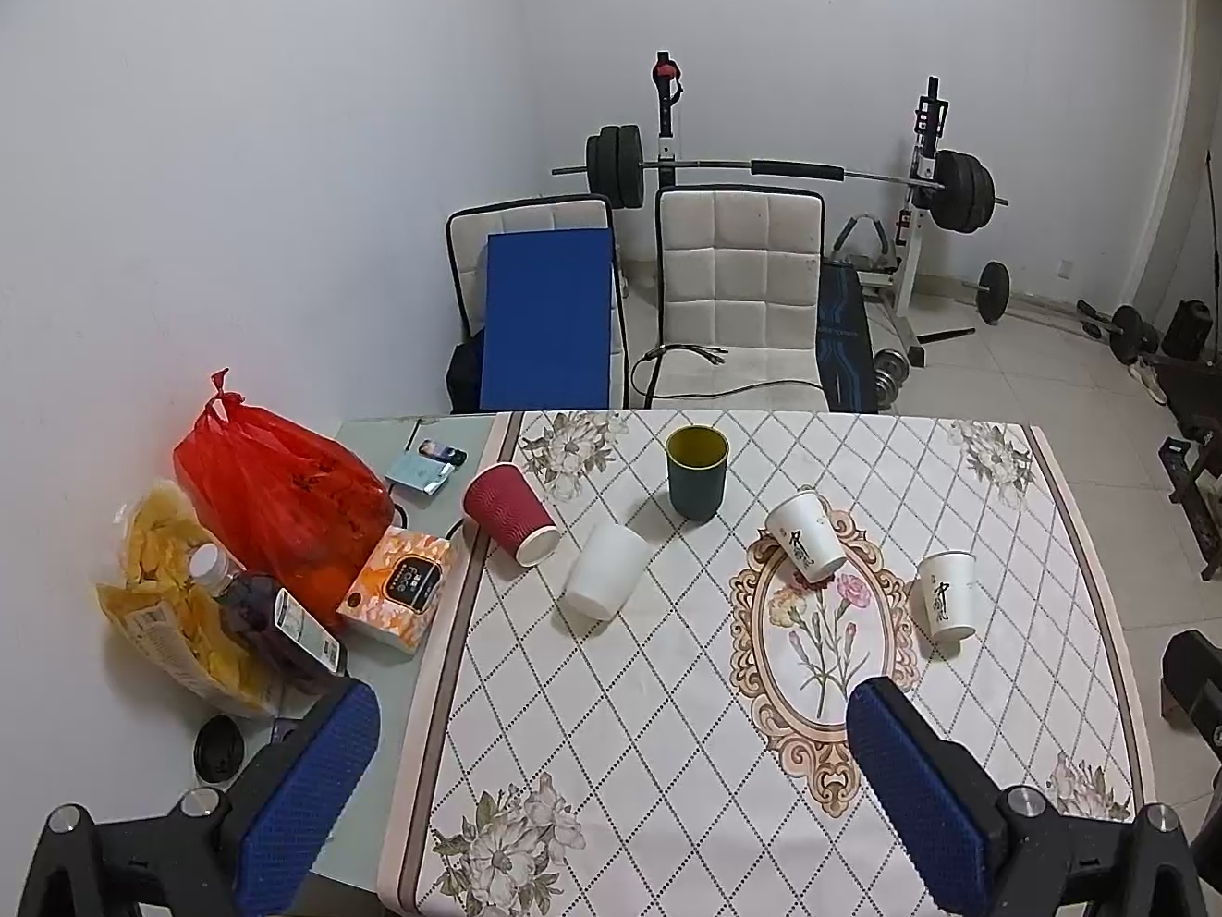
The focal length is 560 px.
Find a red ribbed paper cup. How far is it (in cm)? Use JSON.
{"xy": [502, 500], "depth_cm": 68.1}
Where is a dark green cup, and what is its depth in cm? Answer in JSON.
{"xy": [697, 450], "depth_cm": 69.0}
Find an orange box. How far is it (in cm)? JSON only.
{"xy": [394, 592], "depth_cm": 62.8}
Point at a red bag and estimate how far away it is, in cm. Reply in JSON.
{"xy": [286, 496], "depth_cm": 59.1}
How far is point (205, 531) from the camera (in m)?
0.477
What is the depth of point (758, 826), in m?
0.485
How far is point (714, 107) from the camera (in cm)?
183.9
